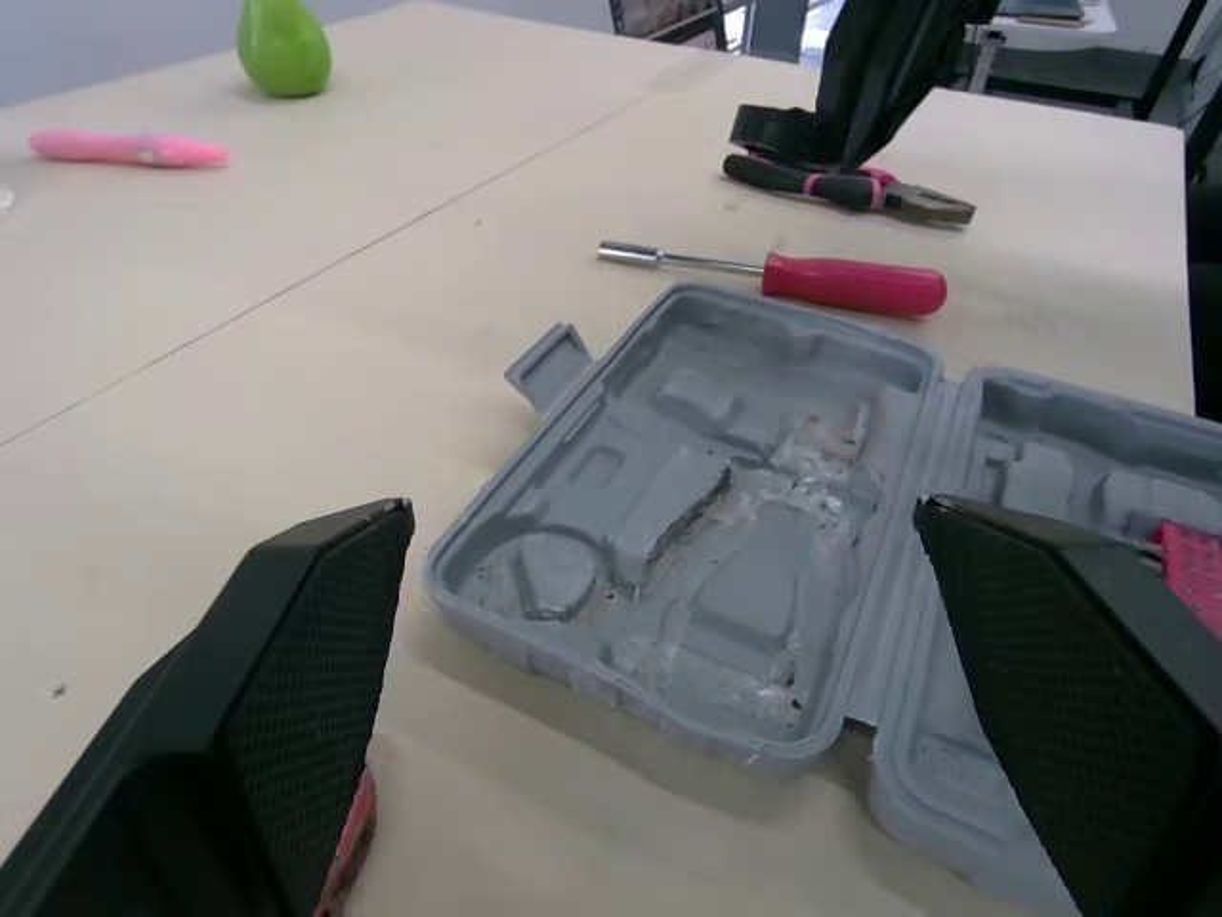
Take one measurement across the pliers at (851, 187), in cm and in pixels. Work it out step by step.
Physical size ≈ 15.1 cm
Opposite edges: (725, 171), (973, 204)
Apparent size = √((973 - 725)² + (204 - 171)²) = 250 px
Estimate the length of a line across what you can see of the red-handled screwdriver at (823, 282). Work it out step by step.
Physical size ≈ 17.0 cm
Opposite edges: (605, 259), (946, 296)
Apparent size = √((946 - 605)² + (296 - 259)²) = 343 px
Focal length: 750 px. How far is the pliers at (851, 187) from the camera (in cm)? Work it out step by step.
Depth = focal length × physical size / apparent size = 750 × 15.1 / 250 = 45.3 cm
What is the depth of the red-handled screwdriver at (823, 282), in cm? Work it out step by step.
Depth = focal length × physical size / apparent size = 750 × 17.0 / 343 = 37.2 cm
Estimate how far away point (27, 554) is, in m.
0.237
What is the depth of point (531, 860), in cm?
16.9
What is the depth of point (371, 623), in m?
0.087
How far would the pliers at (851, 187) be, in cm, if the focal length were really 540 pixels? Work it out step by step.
Depth = focal length × physical size / apparent size = 540 × 15.1 / 250 = 32.6 cm
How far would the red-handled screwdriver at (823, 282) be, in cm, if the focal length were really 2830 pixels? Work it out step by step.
Depth = focal length × physical size / apparent size = 2830 × 17.0 / 343 = 140.3 cm
